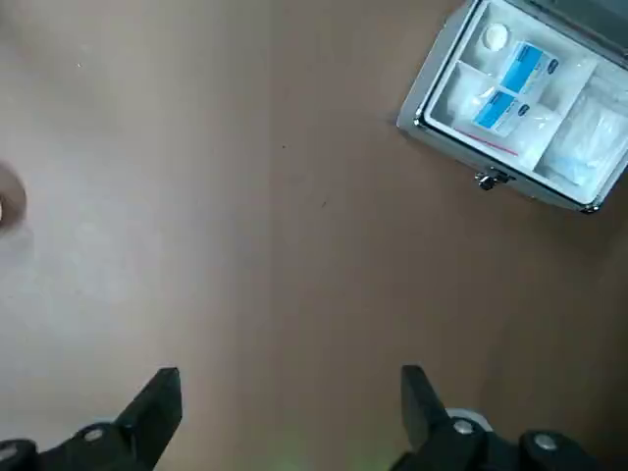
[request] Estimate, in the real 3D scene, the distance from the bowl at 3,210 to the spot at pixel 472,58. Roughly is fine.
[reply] 69 centimetres
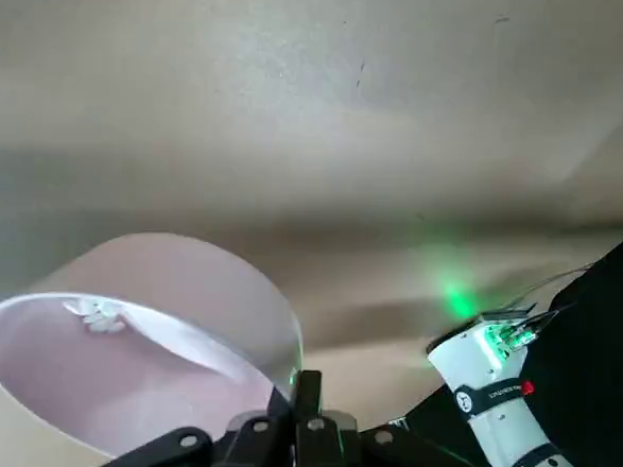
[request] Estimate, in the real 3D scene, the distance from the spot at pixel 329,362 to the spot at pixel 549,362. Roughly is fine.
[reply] 43 centimetres
